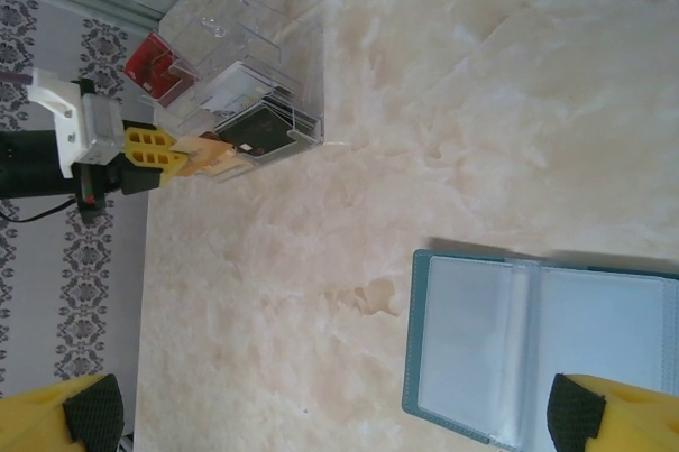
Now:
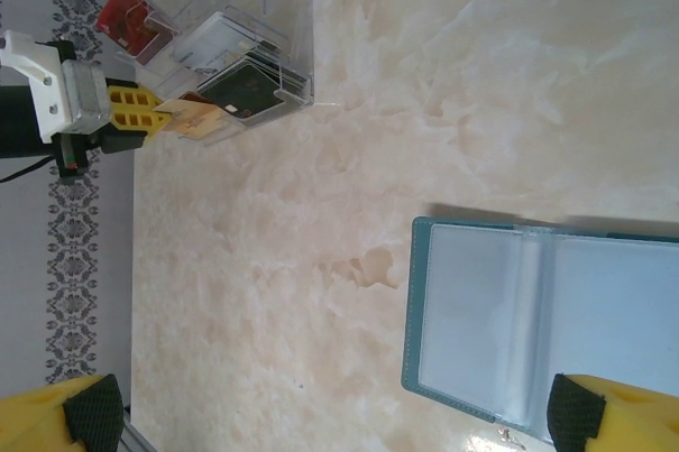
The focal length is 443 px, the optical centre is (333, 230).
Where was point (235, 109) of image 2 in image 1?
[249, 147]
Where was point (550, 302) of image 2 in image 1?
[538, 329]
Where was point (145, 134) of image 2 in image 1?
[161, 170]
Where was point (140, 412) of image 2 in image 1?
[144, 439]
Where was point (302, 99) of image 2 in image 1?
[313, 138]
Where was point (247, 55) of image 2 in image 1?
[263, 99]
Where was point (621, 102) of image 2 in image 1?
[597, 150]
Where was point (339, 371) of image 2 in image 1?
[342, 396]
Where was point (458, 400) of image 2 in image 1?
[455, 423]
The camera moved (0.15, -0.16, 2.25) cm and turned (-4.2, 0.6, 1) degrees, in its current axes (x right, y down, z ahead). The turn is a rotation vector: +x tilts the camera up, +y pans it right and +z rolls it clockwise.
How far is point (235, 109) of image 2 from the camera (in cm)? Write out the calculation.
Same point in image 1: (249, 147)
Lens distortion: small
Without the rotation = (249, 147) rotated by (4.2, -0.6, -1) degrees = (241, 114)
Disparity in x = 241 - 235 = 6 px, too small to triangulate
Depth by eye ≈ 39.6 cm
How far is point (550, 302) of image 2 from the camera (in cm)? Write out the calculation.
Same point in image 1: (538, 329)
Lens distortion: small
Without the rotation = (538, 329) rotated by (4.2, -0.6, -1) degrees = (531, 292)
Disparity in x = 531 - 550 = -19 px
Pixels from centre = 531 - 333 = 198 px
Depth = (focal length * move right - pixels from centre * move ahead) / disparity = (443 * 0.15 - 198 * 2.25) / (-19) = (66.45 - 445.5) / (-19) = -379.05 / (-19) = 19.9 cm
